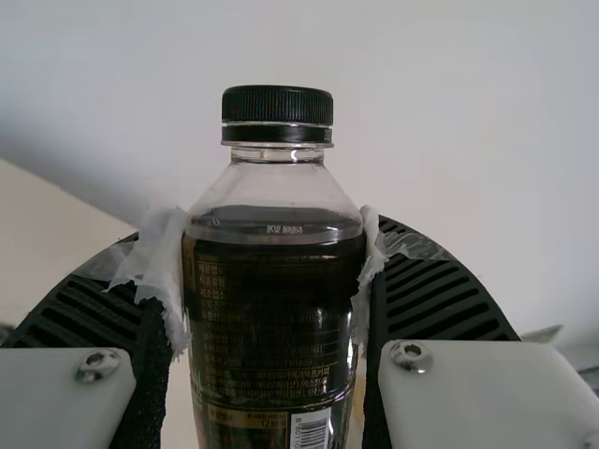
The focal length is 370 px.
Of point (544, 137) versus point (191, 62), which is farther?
point (544, 137)

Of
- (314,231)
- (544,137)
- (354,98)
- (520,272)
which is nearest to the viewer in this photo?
(314,231)

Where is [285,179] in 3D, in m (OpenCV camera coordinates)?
(-0.004, -0.012, 0.108)

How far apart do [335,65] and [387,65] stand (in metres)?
0.069

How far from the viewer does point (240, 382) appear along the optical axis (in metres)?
0.101

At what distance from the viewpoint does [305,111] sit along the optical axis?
10.5 centimetres

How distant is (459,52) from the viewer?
47.9cm

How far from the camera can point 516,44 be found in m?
0.480

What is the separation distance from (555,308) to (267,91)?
116.1cm

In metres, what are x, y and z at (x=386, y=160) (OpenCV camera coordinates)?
(0.144, -0.097, 0.607)

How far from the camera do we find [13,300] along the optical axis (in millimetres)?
403

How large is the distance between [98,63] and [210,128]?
6.06 inches

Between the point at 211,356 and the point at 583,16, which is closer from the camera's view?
the point at 211,356

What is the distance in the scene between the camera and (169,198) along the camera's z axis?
2.025 ft

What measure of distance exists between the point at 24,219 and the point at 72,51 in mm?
212

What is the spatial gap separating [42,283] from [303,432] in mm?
458

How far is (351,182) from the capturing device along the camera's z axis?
0.630 m

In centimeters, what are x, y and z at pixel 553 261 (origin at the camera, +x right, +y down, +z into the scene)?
(63.7, 10.8, 90.6)

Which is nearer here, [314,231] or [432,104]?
[314,231]

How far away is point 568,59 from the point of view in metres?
0.508

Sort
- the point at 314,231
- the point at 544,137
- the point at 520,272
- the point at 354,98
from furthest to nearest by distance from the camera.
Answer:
the point at 520,272 → the point at 544,137 → the point at 354,98 → the point at 314,231

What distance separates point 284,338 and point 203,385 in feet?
0.102

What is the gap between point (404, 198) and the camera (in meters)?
0.684
